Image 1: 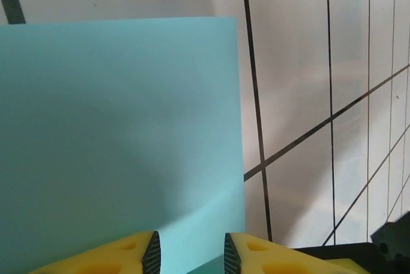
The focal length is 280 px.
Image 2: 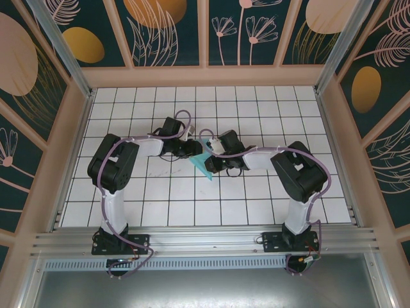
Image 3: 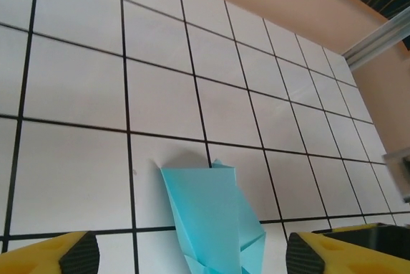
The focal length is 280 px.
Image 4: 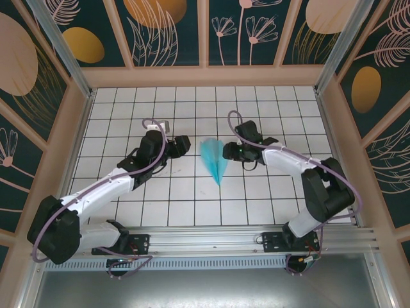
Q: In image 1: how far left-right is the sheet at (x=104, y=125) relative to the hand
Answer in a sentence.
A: Compared with the fingertips, the sheet at (x=104, y=125) sits off to the side by 2.7 cm to the left.
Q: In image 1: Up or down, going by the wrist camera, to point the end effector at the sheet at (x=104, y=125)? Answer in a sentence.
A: In the camera picture, the vertical way to aim at the sheet at (x=104, y=125) is up.
